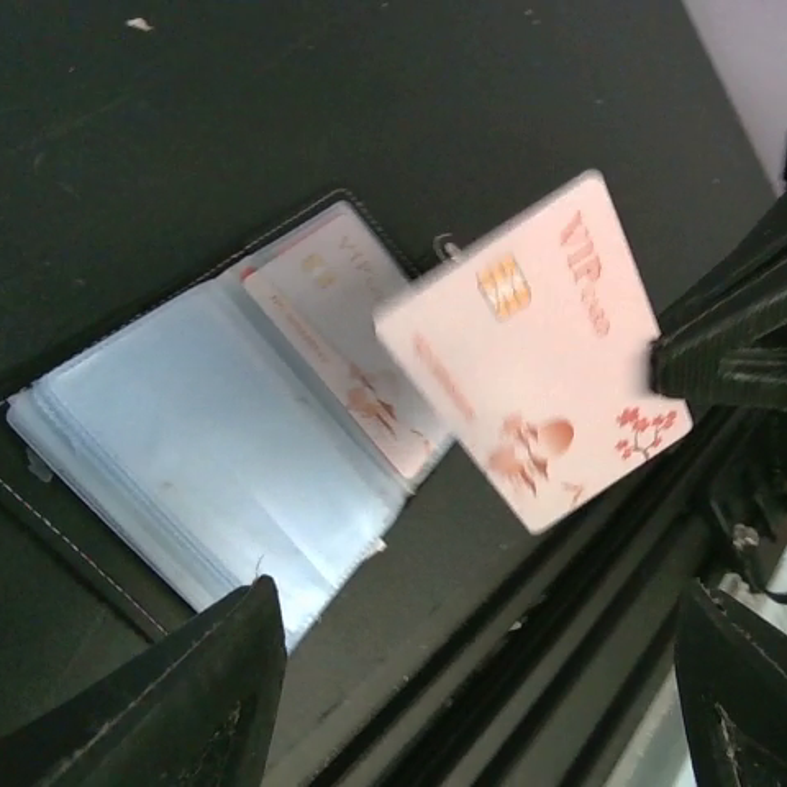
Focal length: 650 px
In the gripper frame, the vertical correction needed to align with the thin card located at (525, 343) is 0.9in up.
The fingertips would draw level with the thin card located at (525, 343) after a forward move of 2.3in.
